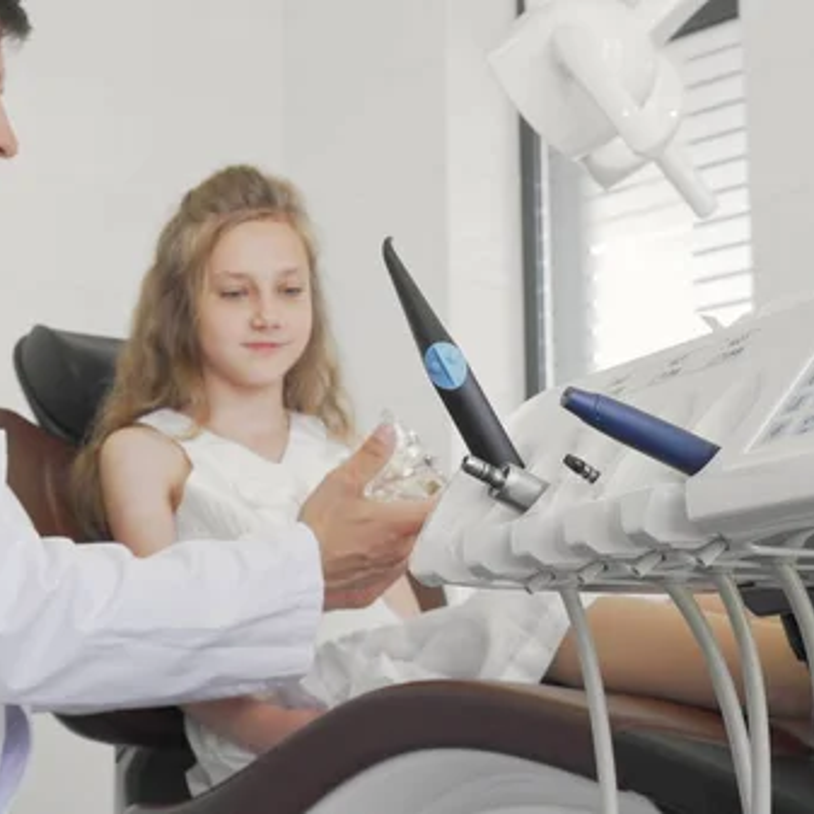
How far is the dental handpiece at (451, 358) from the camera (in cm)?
73.1
